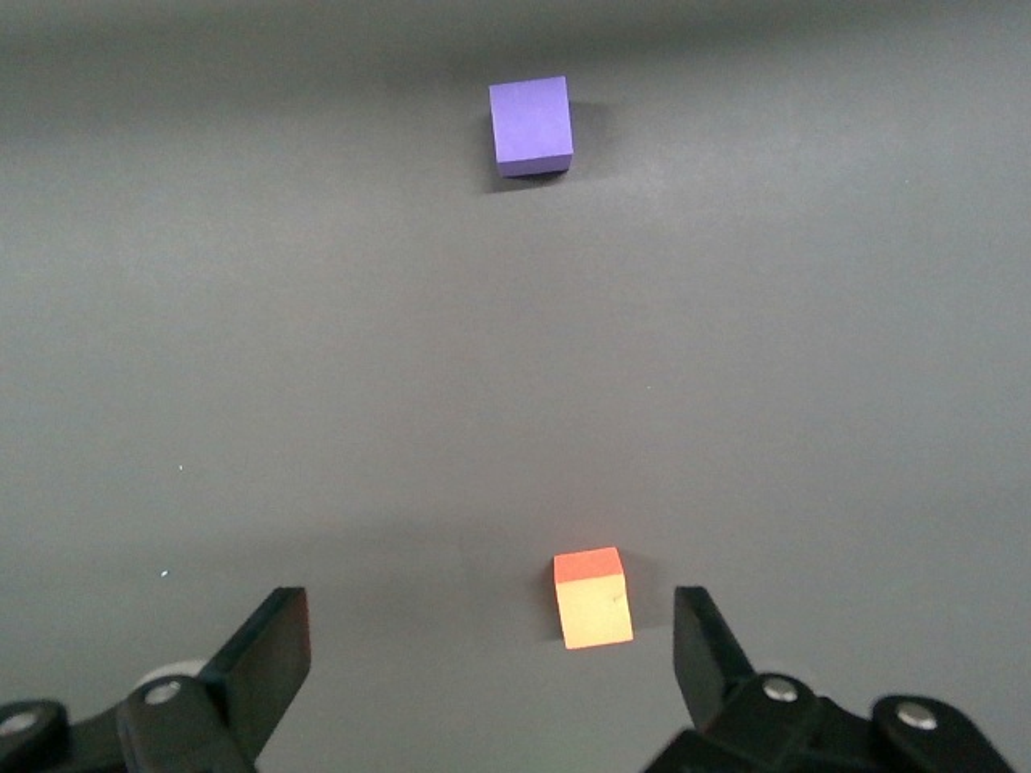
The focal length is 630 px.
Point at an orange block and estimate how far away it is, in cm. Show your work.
Pixel: (588, 578)
Edges: (585, 550), (599, 644)
Span in the image = √((599 − 585)² + (644 − 550)²) = 95 px
Real span ≈ 8.3 cm
Depth = focal length × real span ÷ span in the image = 630 × 8.3 ÷ 95 = 55.0 cm
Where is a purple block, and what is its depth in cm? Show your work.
Pixel: (527, 108)
Edges: (527, 81), (536, 172)
Span in the image = √((536 − 527)² + (172 − 81)²) = 91 px
Real span ≈ 6.9 cm
Depth = focal length × real span ÷ span in the image = 630 × 6.9 ÷ 91 = 47.8 cm
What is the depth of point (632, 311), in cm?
56.7
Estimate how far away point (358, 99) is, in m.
0.548
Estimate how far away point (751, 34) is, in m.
0.531
